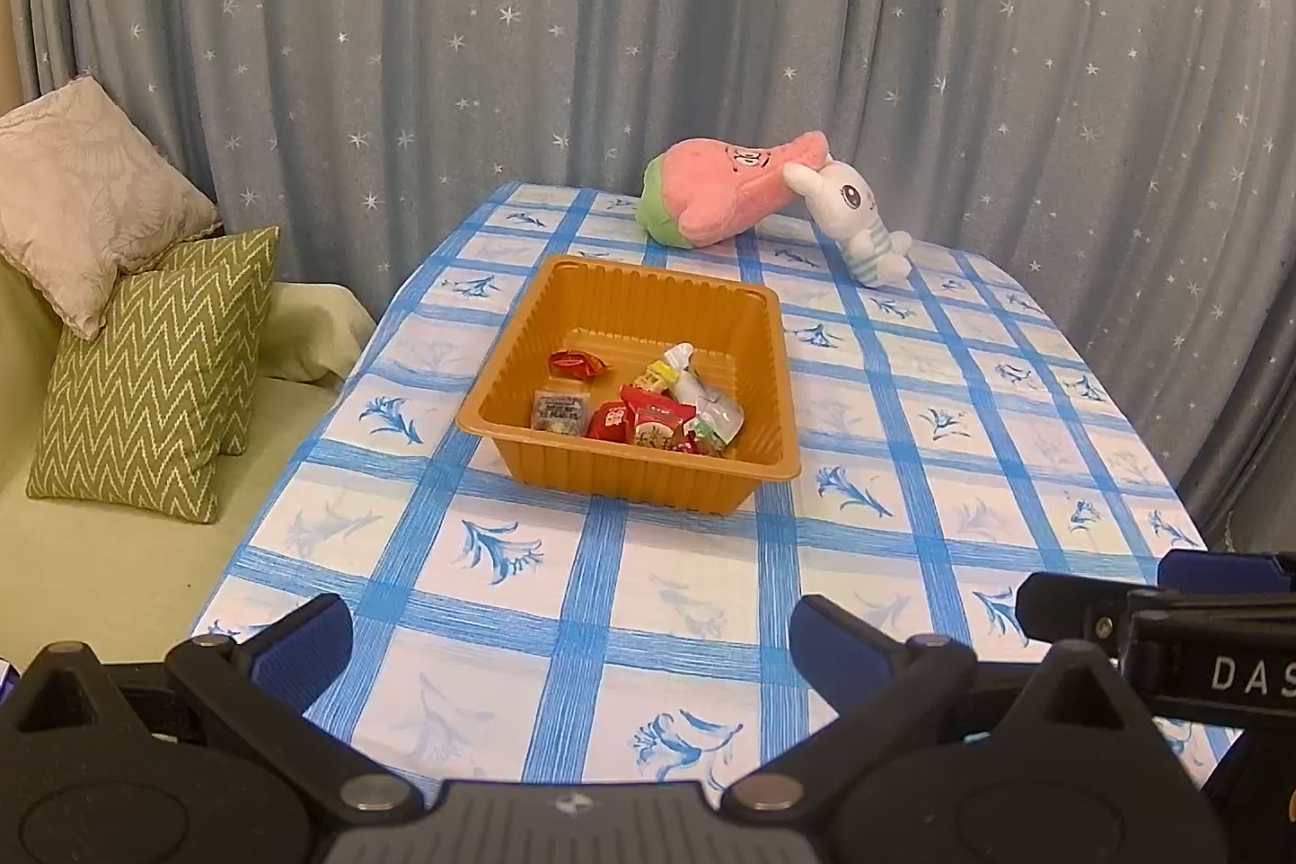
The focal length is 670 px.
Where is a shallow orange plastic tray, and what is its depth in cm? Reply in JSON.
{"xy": [617, 312], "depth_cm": 61.7}
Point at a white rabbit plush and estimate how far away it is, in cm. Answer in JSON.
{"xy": [837, 195], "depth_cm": 69.5}
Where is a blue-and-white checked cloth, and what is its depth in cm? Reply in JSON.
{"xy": [537, 632], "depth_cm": 36.9}
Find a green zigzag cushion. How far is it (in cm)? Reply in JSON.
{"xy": [138, 409], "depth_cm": 81.3}
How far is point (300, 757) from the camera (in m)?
0.07
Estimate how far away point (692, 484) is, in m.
0.42
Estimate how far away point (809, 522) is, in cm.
44.8
